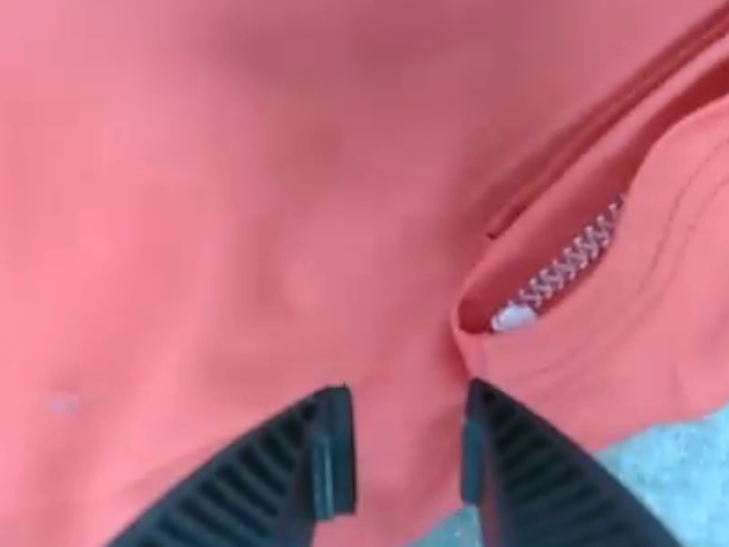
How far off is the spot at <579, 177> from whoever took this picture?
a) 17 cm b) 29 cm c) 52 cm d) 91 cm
a) 17 cm

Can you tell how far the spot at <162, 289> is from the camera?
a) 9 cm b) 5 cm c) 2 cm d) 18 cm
d) 18 cm

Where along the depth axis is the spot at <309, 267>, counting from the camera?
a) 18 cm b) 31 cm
a) 18 cm

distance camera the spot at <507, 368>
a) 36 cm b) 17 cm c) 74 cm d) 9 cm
b) 17 cm

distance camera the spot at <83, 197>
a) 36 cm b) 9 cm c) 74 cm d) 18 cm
d) 18 cm

